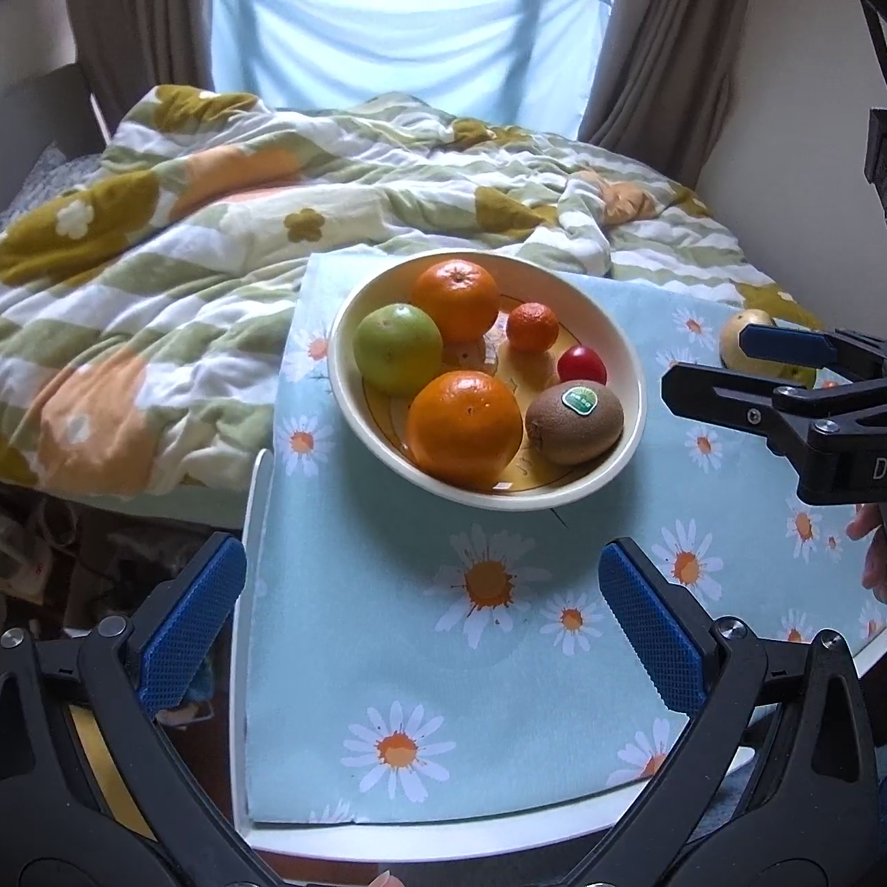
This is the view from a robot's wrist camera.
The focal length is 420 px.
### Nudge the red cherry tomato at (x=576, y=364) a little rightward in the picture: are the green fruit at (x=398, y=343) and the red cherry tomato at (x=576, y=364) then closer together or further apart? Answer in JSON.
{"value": "further apart"}

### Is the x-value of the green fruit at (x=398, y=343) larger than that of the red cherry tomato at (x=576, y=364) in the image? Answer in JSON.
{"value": "no"}

